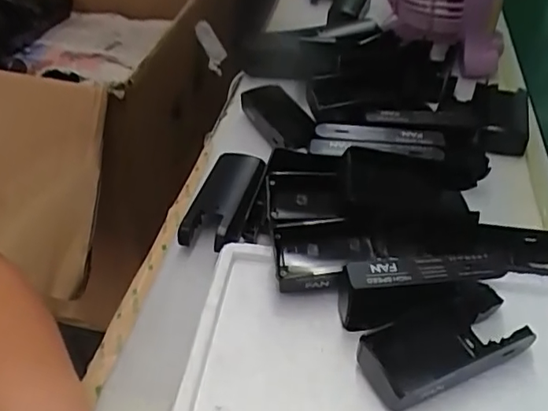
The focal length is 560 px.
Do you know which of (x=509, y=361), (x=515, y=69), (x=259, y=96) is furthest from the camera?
(x=515, y=69)

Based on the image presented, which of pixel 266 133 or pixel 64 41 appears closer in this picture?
pixel 266 133

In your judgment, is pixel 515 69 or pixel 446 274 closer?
pixel 446 274

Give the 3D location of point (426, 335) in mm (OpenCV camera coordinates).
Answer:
(96, 82, 353)

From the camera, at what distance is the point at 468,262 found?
1.225 feet

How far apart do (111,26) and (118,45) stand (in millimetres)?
31

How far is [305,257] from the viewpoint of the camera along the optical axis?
0.41m

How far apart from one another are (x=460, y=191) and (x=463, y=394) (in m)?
0.16

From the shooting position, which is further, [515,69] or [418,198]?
[515,69]

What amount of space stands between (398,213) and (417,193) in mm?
22

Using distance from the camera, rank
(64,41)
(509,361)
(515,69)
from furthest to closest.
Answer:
(64,41) > (515,69) > (509,361)

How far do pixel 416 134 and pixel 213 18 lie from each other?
404mm

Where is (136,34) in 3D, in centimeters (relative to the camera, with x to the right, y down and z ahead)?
(-21.9, -27.2, 89.2)

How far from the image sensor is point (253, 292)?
39.3 centimetres

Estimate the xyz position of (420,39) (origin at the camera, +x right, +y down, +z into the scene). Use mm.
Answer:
(164, -186, 630)

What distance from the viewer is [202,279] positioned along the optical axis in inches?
16.17

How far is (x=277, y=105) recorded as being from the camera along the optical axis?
537 millimetres

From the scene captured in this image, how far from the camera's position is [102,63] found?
36.24 inches

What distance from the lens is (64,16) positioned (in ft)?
2.85

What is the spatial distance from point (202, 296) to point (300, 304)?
0.07 metres

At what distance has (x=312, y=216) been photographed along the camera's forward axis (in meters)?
0.41

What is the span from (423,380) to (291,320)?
9.1 cm

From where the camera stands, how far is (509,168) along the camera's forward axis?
1.749ft
